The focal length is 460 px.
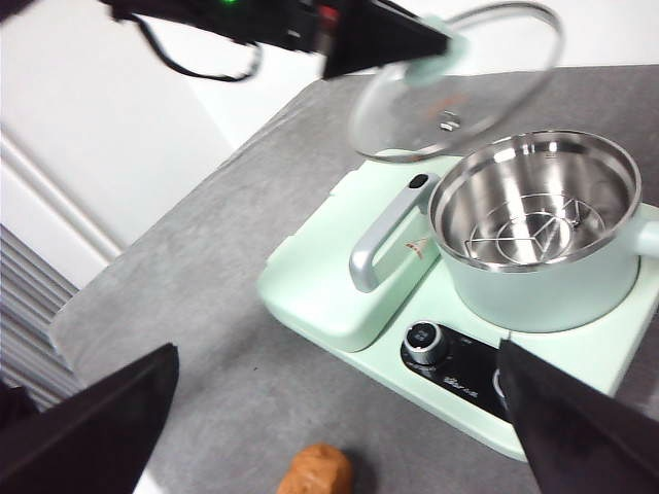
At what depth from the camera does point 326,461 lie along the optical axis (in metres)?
0.39

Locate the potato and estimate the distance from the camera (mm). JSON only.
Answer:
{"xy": [314, 472], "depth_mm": 381}

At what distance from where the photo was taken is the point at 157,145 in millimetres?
1512

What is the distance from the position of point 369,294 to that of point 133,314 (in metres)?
0.46

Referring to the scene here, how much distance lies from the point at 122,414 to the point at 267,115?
4.503 feet

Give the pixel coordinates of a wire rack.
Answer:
(530, 235)

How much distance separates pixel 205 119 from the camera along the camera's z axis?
1.60m

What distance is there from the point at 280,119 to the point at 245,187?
0.757 ft

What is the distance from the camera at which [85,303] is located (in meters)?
0.82

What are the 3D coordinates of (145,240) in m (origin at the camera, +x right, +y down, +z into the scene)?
(-0.368, -0.010, 0.892)

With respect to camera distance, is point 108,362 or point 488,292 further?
point 108,362

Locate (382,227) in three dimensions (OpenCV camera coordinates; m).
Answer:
(0.042, -0.017, 0.439)

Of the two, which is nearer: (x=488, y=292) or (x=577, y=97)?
(x=488, y=292)

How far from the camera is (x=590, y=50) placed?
0.68 meters

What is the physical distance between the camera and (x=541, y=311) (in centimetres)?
35.8

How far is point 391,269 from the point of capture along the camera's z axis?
445mm

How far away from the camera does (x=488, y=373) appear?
0.37 metres

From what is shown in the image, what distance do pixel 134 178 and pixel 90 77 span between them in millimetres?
316

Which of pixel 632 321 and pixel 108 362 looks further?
pixel 108 362
